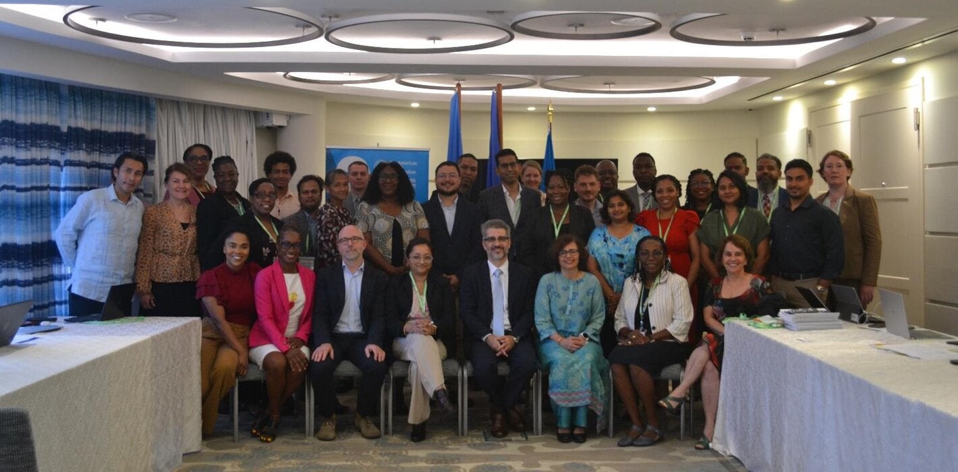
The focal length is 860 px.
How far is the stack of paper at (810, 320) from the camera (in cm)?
430.1
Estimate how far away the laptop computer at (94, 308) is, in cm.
462.9
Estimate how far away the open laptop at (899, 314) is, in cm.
406.2
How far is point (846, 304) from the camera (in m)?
4.621
